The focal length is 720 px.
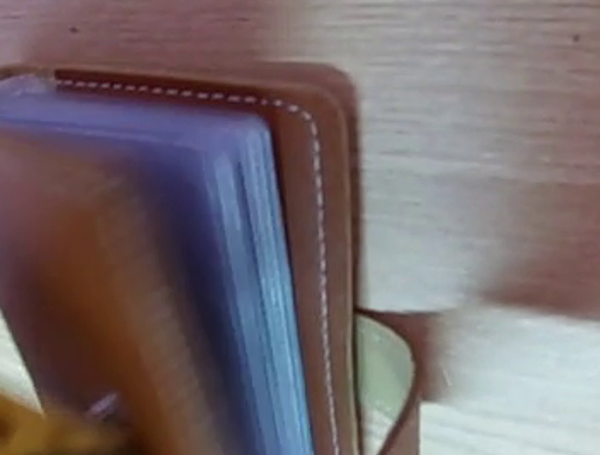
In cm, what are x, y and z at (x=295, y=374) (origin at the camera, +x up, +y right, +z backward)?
(-2.5, -0.1, -12.2)

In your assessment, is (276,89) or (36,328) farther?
(36,328)

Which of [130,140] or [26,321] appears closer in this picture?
[130,140]

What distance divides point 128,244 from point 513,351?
0.063m

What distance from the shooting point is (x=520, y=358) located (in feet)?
0.372

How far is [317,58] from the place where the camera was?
10.3cm

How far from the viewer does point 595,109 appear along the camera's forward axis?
8.8cm

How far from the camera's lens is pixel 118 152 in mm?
100

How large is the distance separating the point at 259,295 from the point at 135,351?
24 millimetres

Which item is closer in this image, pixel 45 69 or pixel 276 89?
pixel 276 89

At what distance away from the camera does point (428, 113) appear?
99mm

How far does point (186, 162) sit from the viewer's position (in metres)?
0.097

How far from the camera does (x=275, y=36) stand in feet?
0.341

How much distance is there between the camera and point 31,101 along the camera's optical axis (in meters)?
0.123

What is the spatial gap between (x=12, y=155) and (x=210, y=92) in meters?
0.034

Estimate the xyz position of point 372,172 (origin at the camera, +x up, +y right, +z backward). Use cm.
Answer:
(0.8, 1.1, -10.8)

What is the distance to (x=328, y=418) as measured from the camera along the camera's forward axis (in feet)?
0.420

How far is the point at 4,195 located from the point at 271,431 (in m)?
0.062

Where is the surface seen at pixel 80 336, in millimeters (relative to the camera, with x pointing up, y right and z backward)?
(-20, -40, -126)
